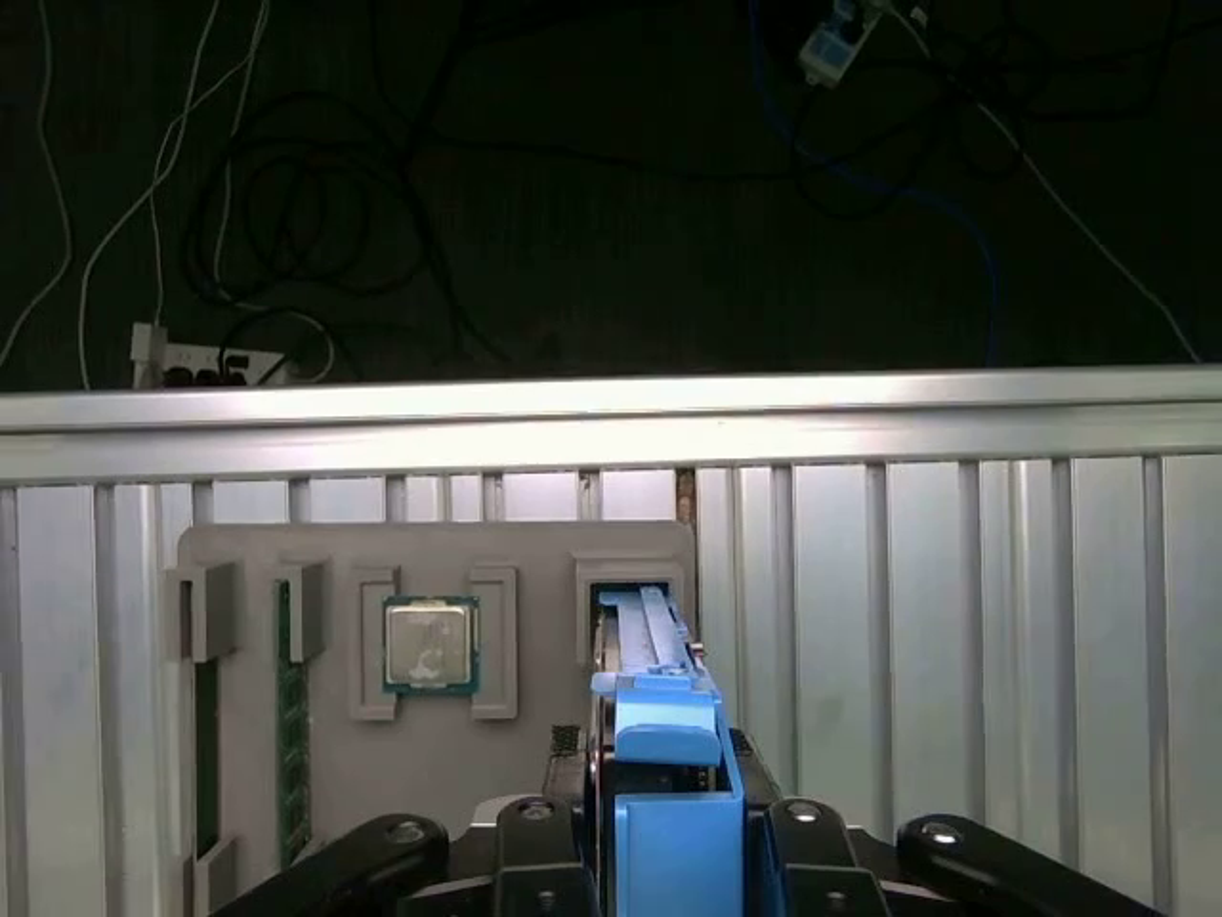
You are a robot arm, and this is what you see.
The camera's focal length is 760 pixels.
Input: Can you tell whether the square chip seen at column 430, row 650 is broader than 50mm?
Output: no
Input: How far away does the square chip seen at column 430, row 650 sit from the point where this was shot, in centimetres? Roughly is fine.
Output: 29
